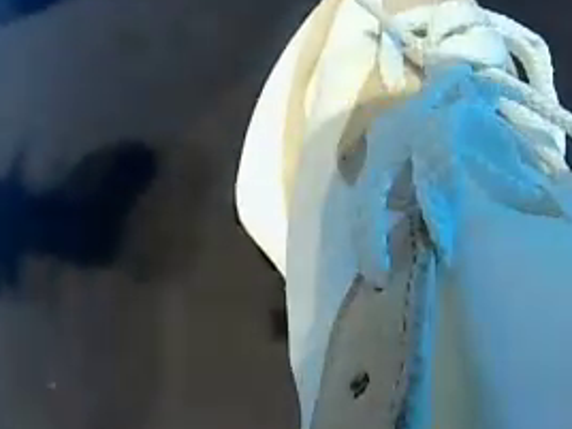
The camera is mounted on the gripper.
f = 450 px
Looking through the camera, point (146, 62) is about 0.299m away.
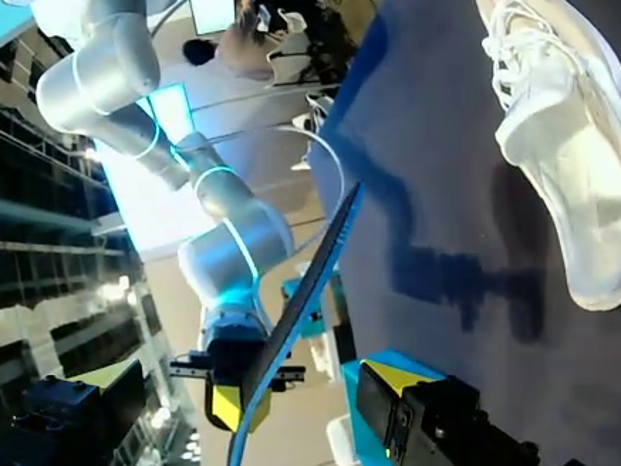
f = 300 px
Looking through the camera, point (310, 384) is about 2.623m away.
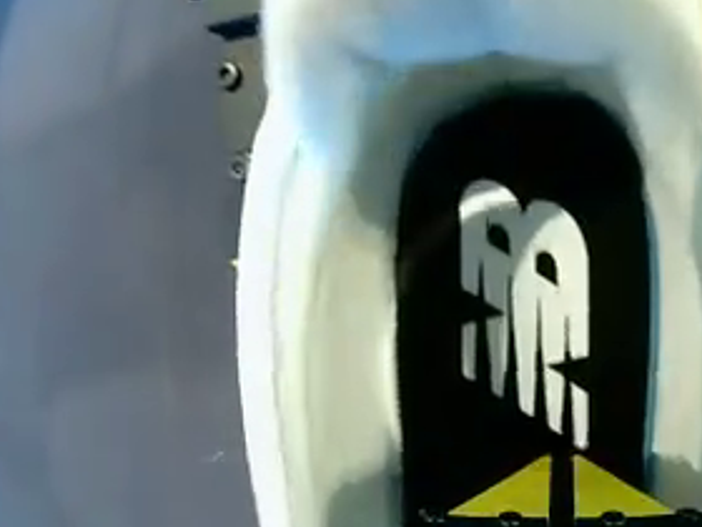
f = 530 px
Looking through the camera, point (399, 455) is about 0.114m away.
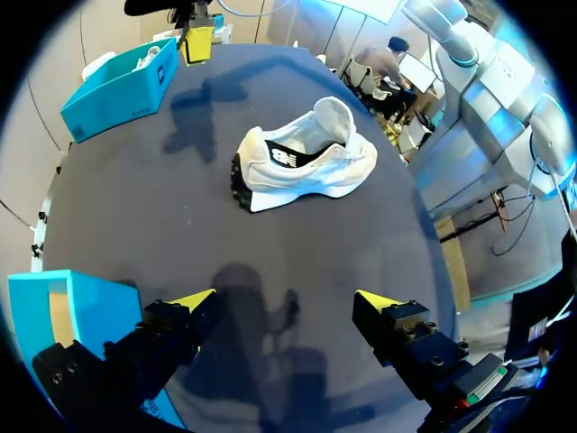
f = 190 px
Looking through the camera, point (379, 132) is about 0.489m away.
